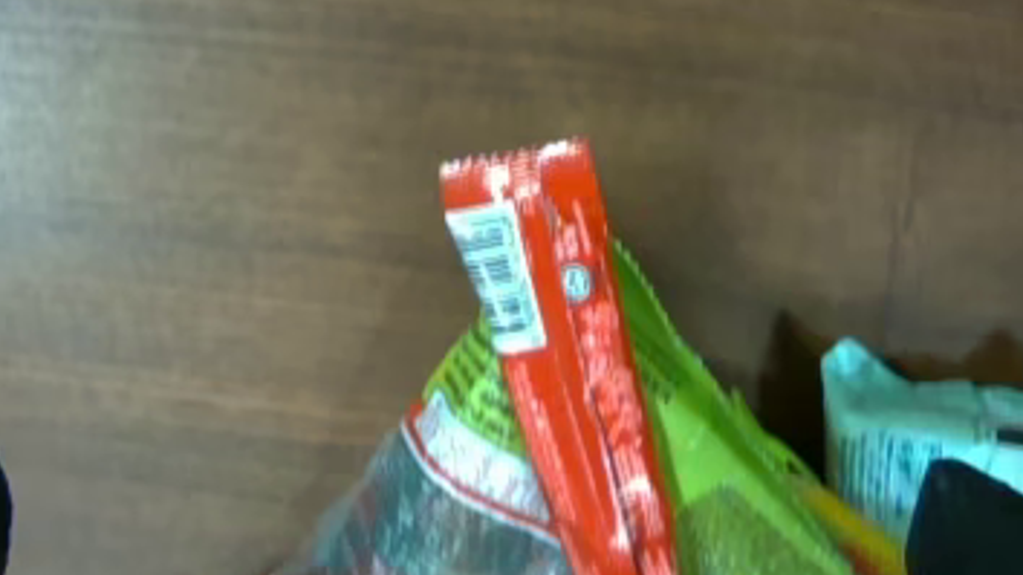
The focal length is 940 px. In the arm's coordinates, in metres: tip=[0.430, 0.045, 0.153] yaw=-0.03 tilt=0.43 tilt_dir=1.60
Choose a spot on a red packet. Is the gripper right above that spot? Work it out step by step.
Red packet: pixel (521, 200)
Where the gripper would land: (475, 318)
Offset right in the image ≈ 0.010 m
Offset up in the image ≈ 0.027 m
Image right, in the arm's axes = (cos(yaw), sin(yaw)) = (cos(-0.03), sin(-0.03)) = (1.000, -0.030)
Image up, in the arm's axes = (-sin(yaw), cos(yaw)) = (0.030, 1.000)
Move = offset right × image right + offset up × image up = 0.010 × (1.000, -0.030) + 0.027 × (0.030, 1.000) = (0.011, 0.027) m
Goal = tip + move = (0.430, 0.045) + (0.011, 0.027) = (0.441, 0.072) m
Length of the move = √(0.011² + 0.027²) = 0.029 m
Lined up (within 0.02 m)? 0.029 ≥ 0.02, so no
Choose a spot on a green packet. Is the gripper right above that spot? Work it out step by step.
Green packet: pixel (793, 567)
Where the gripper would land: (475, 318)
Offset right in the image ≈ 0.073 m
Offset up in the image ≈ -0.057 m
Image right, in the arm's axes = (cos(yaw), sin(yaw)) = (cos(-0.03), sin(-0.03)) = (1.000, -0.030)
Image up, in the arm's axes = (-sin(yaw), cos(yaw)) = (0.030, 1.000)
Move = offset right × image right + offset up × image up = 0.073 × (1.000, -0.030) + (-0.057) × (0.030, 1.000) = (0.071, -0.059) m
Goal = tip + move = (0.430, 0.045) + (0.071, -0.059) = (0.501, -0.014) m
Length of the move = √(0.071² + (-0.059)²) = 0.092 m
Lined up (within 0.02 m)? 0.092 ≥ 0.02, so no
